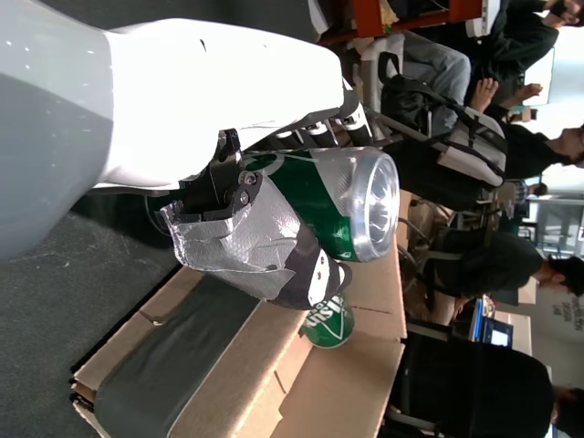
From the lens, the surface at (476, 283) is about 155.1 centimeters away.
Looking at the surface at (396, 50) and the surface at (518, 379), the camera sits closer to the surface at (518, 379).
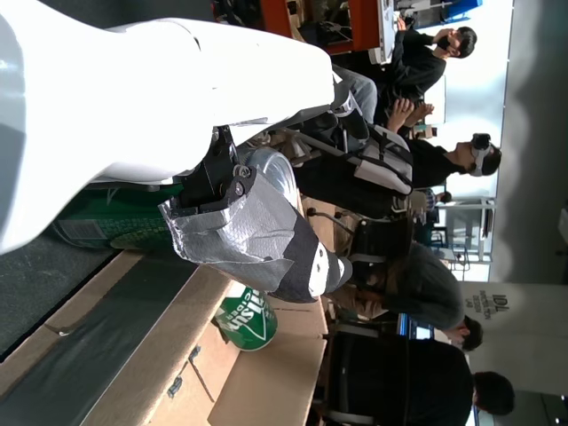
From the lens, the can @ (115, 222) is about 19.7 centimeters away.
